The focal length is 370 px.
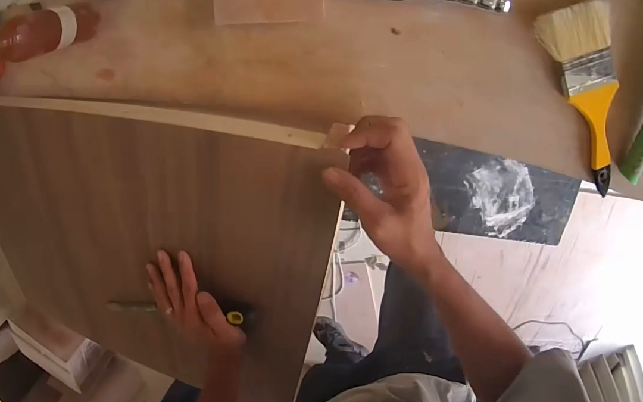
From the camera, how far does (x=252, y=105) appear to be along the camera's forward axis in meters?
0.404

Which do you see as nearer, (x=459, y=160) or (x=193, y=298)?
(x=193, y=298)

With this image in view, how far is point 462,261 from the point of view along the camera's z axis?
1349mm

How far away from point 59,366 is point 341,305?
184.6 centimetres

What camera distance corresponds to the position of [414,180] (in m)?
0.317

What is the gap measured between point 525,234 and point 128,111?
821mm

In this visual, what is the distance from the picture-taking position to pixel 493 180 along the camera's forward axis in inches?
28.18

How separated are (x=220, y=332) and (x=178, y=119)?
0.268 m

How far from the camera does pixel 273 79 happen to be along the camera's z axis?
38.2cm

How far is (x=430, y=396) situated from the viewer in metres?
0.482

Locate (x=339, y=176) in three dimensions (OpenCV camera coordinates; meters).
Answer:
(0.016, -0.022, 0.330)

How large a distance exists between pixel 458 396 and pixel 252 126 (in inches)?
19.42

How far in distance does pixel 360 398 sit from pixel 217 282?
0.997 ft

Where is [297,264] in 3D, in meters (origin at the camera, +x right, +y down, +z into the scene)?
(-0.027, 0.072, 0.414)

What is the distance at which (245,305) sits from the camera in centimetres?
47.2

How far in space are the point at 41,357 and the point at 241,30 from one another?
2516mm

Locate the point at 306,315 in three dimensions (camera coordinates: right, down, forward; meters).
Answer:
(-0.017, 0.147, 0.455)

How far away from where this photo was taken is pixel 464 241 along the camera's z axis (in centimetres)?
131.0

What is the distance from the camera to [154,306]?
0.494 meters
